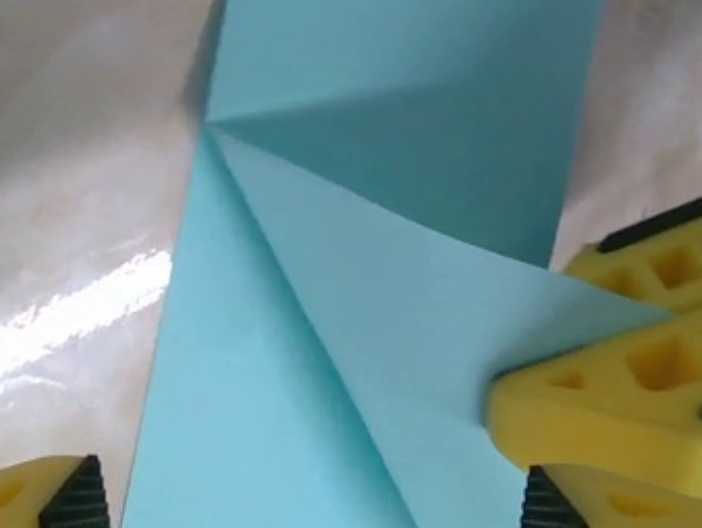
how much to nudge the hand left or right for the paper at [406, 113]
The side-to-side move that centers the gripper on the paper at [406, 113] is 0.7 inches to the right.
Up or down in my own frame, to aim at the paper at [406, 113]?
To point right at the paper at [406, 113], the image-frame shift for the gripper is up.
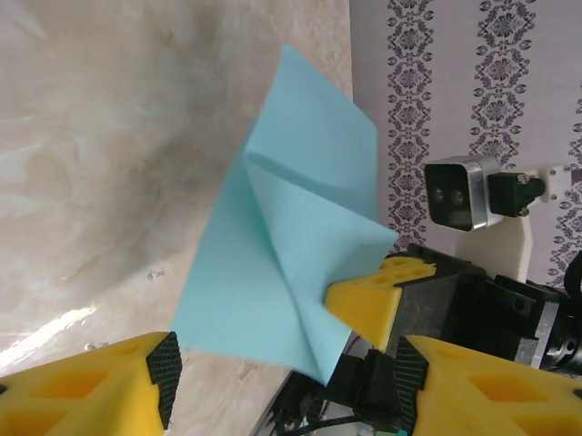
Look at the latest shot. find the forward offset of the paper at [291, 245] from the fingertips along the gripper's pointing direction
Along where the gripper points, the separation between its tips and the paper at [291, 245] is 3.5 inches.
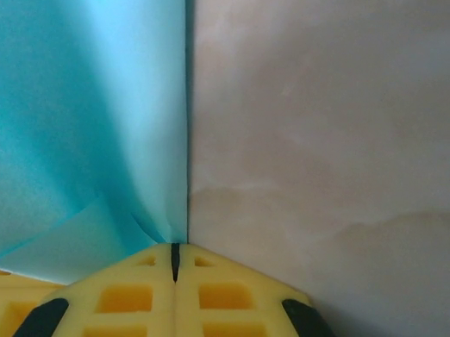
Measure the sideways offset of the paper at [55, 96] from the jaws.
The side-to-side move that centers the gripper on the paper at [55, 96] is 1.1 inches to the left.
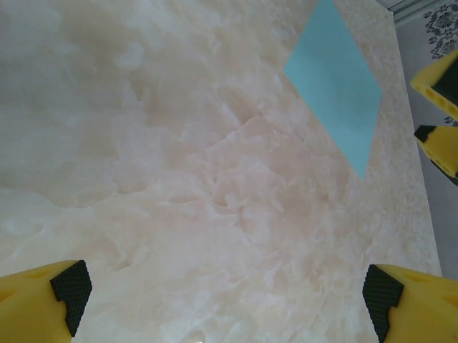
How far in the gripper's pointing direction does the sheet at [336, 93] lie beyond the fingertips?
The along-axis distance from the fingertips to the sheet at [336, 93] works out to 12.5 inches.
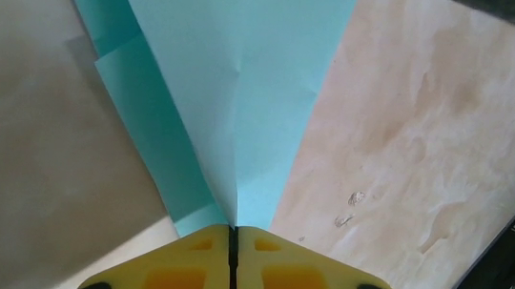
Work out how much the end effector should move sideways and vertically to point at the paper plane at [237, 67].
Lining the jaws up with the paper plane at [237, 67] requires a translation of 0.0 inches to the right and 1.5 inches up.
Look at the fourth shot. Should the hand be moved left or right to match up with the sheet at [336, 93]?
Measured against the claw, the sheet at [336, 93] lies right.
